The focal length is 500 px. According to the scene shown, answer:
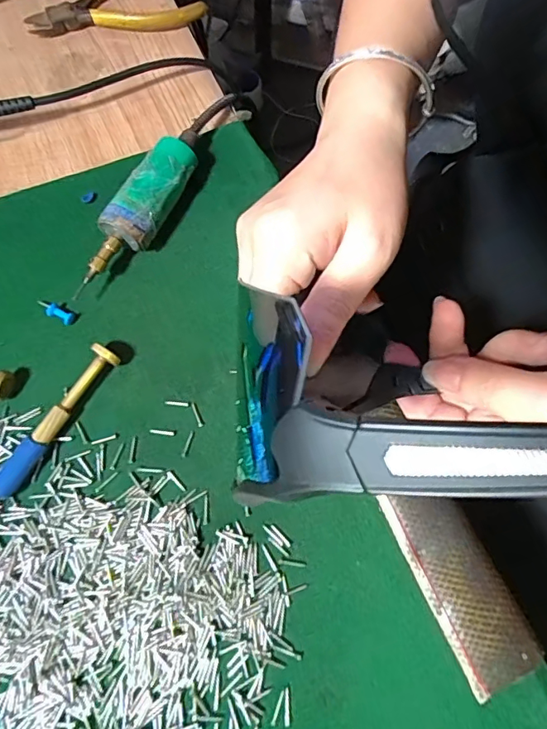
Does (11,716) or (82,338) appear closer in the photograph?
(11,716)

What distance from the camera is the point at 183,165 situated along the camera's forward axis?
268 millimetres

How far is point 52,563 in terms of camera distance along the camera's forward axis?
239mm

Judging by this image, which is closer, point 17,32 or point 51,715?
point 51,715

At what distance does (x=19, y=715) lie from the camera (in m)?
0.226

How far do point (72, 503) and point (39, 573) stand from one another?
0.095 ft

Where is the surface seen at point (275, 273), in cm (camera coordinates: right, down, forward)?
(0.1, -3.5, 18.2)

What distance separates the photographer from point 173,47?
32.7 centimetres

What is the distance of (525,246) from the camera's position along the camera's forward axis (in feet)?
0.985

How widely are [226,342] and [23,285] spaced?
119 mm

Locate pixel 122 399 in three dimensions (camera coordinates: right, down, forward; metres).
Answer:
(-0.075, 0.014, 0.259)

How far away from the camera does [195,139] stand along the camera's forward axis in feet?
0.924

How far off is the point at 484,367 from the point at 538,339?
0.024 m

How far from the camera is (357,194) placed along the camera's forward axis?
18.2cm

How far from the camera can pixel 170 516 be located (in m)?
0.244

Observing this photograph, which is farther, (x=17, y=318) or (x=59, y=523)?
(x=17, y=318)

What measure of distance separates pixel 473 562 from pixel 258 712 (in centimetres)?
10.9

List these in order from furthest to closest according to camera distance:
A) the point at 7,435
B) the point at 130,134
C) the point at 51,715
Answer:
the point at 130,134 → the point at 7,435 → the point at 51,715

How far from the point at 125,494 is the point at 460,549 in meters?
0.155

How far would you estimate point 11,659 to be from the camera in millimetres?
229

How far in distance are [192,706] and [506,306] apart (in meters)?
0.276

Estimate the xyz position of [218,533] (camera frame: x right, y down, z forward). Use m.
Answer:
(-0.024, 0.073, 0.243)

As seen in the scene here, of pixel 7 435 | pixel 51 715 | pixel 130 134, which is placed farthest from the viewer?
pixel 130 134
